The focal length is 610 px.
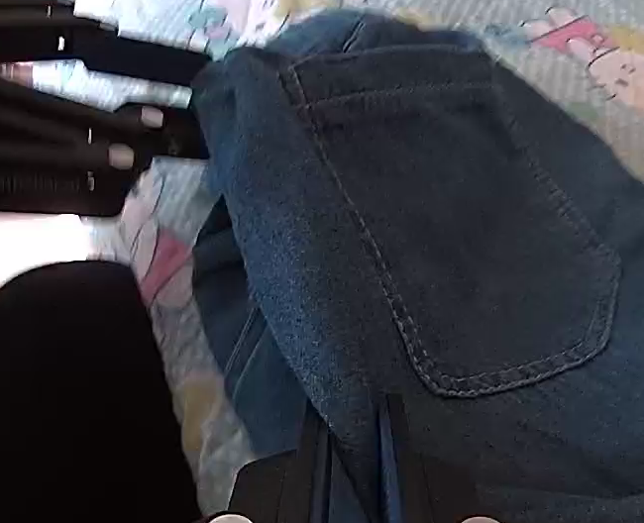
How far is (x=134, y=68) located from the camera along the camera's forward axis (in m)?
0.221

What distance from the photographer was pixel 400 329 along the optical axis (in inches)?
5.87

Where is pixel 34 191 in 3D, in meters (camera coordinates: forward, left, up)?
(0.137, 0.071, 0.017)

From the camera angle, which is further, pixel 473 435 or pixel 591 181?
pixel 591 181

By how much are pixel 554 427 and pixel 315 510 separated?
0.086 meters

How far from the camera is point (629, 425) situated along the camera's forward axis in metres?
0.140

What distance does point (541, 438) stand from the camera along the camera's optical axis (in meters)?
0.142

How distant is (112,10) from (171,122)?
0.866 feet

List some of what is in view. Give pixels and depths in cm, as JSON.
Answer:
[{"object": "back pocket", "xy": [458, 226], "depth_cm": 17.5}]

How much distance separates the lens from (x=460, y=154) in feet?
0.626

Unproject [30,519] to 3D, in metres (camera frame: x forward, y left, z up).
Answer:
(0.183, 0.104, -0.090)

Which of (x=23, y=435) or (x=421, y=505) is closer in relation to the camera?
(x=421, y=505)

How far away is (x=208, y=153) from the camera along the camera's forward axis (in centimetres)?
19.1

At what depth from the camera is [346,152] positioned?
178 millimetres

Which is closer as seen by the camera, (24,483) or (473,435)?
(473,435)

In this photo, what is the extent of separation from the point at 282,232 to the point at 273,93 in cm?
5.6

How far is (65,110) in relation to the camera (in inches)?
6.05
